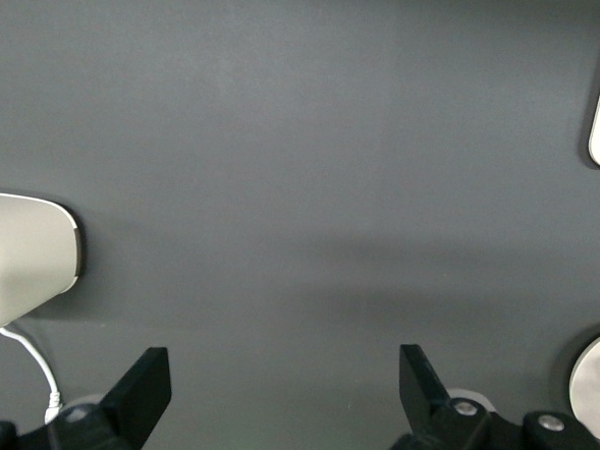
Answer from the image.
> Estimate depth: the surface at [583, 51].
48.1 cm, roughly.
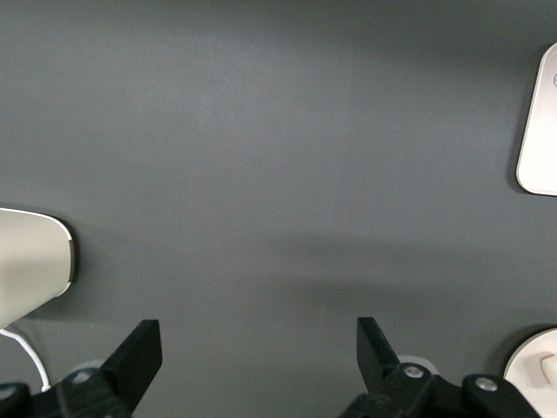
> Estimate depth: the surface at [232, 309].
55.5 cm, roughly.
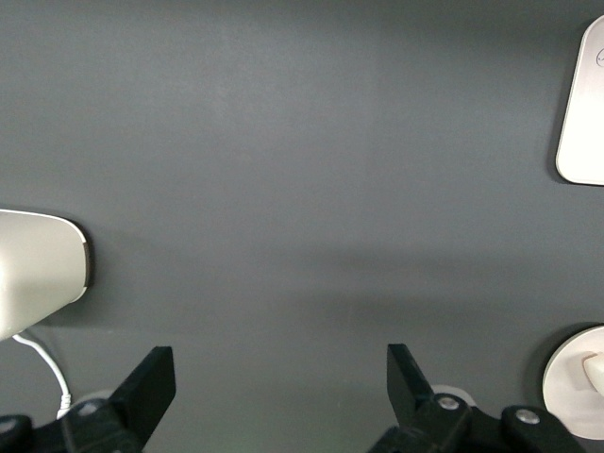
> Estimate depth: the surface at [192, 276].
56.2 cm, roughly.
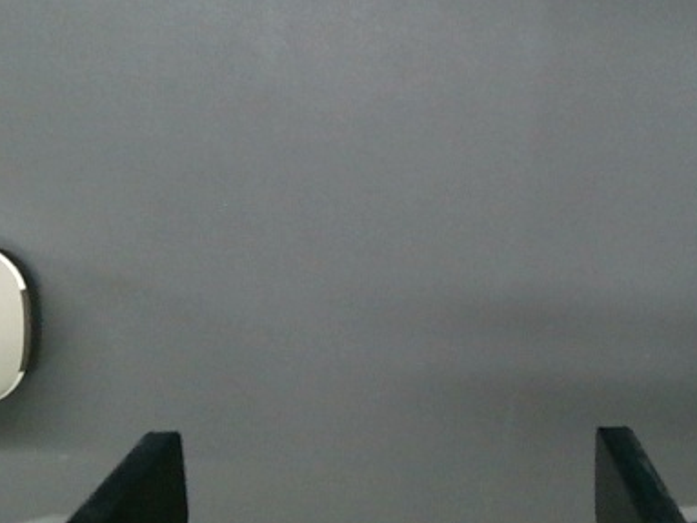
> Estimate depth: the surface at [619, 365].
57.6 cm, roughly.
